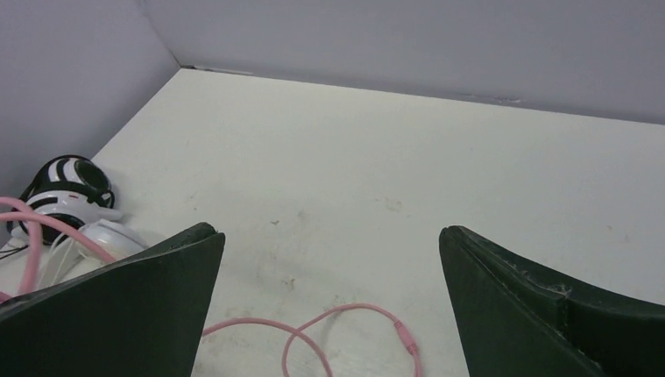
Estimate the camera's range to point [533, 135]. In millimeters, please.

Depth: 494 mm.

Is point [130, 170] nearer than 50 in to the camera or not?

Yes

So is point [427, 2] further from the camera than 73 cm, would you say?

No

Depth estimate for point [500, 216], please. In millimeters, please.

Estimated at 436 mm.

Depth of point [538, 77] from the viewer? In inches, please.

It's 19.2 in away.

